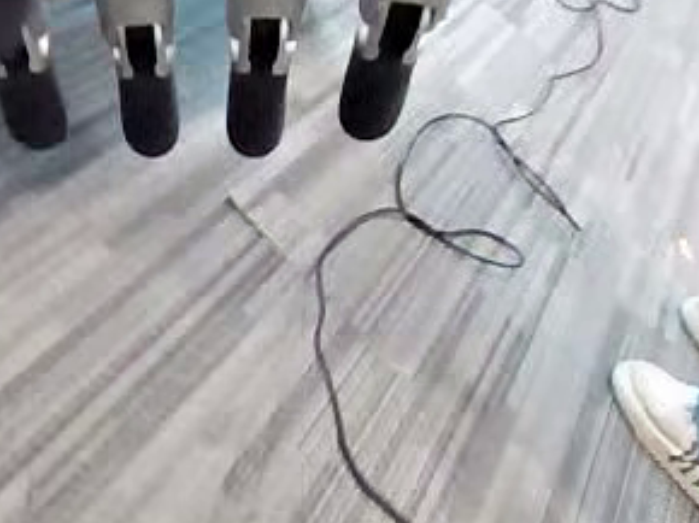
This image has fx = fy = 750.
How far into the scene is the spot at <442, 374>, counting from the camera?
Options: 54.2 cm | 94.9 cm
94.9 cm

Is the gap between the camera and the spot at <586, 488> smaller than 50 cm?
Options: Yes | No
No

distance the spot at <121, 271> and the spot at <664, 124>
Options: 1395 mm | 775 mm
1395 mm

